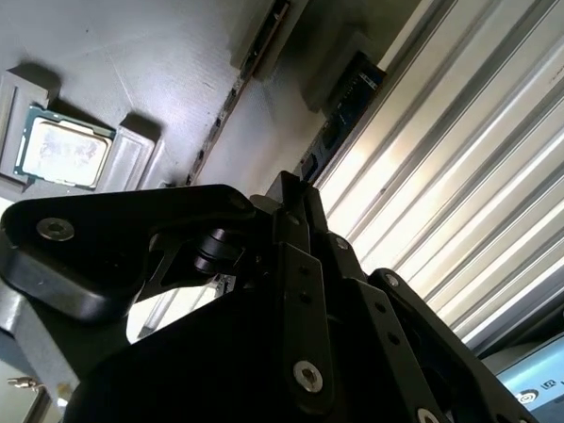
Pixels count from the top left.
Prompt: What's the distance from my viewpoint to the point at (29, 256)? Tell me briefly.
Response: Around 0.065 m.

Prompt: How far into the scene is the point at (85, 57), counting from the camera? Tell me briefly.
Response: Looks like 0.159 m.

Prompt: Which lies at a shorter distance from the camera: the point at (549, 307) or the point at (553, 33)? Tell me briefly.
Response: Should be the point at (553, 33).

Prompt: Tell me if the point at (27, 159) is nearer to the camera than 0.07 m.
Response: no

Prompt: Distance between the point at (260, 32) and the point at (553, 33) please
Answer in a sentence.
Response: It's about 0.137 m.

